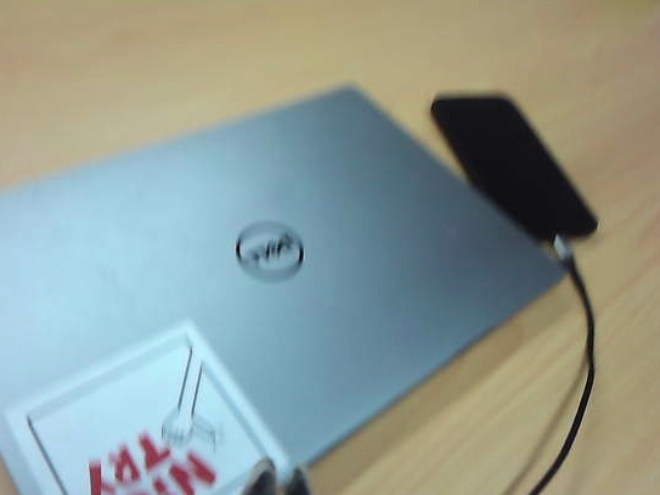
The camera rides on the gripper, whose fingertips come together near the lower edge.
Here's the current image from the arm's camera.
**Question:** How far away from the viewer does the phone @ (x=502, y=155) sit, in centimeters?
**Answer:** 44.2 cm

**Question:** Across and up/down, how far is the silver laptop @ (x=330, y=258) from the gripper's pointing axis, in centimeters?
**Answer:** right by 0.5 cm / down by 7.5 cm

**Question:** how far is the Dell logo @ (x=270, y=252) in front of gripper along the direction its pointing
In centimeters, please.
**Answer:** 22.4 cm

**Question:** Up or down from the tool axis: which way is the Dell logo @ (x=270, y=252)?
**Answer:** down

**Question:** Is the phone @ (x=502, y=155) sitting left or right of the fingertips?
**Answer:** right

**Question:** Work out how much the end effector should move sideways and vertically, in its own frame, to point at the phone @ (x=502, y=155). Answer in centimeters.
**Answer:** right by 14.1 cm / down by 5.5 cm

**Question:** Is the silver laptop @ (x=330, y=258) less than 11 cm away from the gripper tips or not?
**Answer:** no

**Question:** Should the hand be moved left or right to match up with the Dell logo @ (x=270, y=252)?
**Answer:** left

